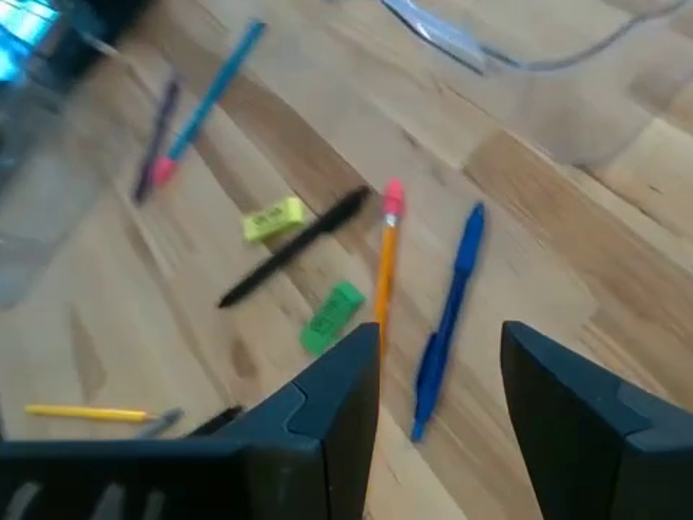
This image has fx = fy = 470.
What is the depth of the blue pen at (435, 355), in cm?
26.8
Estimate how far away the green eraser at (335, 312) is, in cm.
30.3
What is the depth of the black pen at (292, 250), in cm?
35.6
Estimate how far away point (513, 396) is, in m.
0.096
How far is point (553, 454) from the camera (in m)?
0.079
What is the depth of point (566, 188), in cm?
26.2
